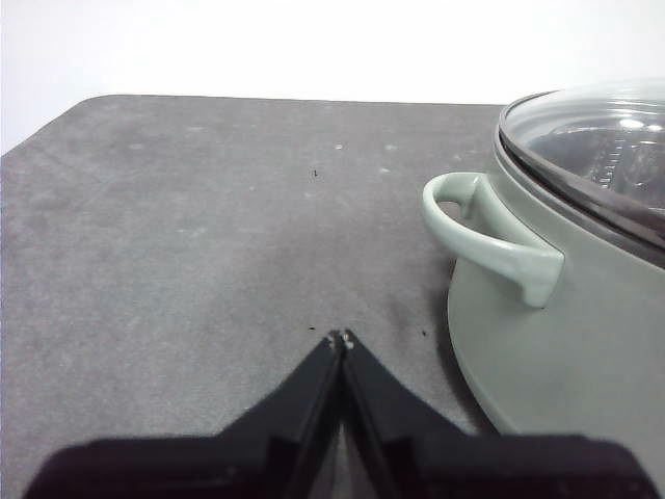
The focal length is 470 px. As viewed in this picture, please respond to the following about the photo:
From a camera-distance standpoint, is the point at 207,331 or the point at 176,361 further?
the point at 207,331

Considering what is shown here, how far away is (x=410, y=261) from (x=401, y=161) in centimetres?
20.3

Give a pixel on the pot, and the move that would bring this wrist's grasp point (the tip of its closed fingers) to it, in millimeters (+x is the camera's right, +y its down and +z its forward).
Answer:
(561,364), offset (86, 18, 52)

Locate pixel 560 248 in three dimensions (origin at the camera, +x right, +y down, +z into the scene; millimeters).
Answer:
(80, 0, 173)

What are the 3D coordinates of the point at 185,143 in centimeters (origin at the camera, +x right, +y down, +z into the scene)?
(-18.5, -12.7, 56.7)

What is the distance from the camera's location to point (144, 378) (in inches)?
10.55

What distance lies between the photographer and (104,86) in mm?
714

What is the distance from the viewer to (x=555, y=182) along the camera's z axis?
0.175m

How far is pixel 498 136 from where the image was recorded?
22.1 cm

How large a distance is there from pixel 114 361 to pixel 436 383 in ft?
0.619

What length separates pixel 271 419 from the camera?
8.4 centimetres

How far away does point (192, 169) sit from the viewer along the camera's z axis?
0.507m

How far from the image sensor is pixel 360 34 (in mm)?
699

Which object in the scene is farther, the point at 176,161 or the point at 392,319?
the point at 176,161

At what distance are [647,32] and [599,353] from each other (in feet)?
2.507

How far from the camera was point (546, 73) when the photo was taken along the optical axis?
0.748 m

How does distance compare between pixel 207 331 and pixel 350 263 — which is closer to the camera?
pixel 207 331

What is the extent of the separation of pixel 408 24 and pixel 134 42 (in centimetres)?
39.9

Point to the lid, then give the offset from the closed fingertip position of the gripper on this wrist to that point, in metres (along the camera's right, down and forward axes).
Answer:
(592, 136), offset (0.152, -0.095, 0.154)
